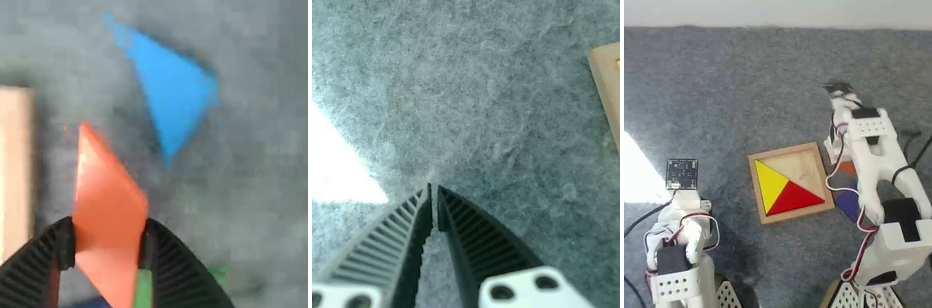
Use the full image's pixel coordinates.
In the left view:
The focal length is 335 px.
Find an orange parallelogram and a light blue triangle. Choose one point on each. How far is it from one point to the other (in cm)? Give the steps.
Orange parallelogram: at (107, 204), depth ≈ 11.7 cm
Light blue triangle: at (173, 88), depth ≈ 11.9 cm
Offset across the image ≈ 4.7 cm
Depth offset = 11.9 − 11.7 = 0.2 cm
Distance = √(offset across the image² + depth offset²) = √(4.7² + 0.2²) = 4.7 cm
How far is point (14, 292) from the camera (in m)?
0.090
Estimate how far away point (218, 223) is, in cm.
14.8
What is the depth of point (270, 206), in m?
0.146
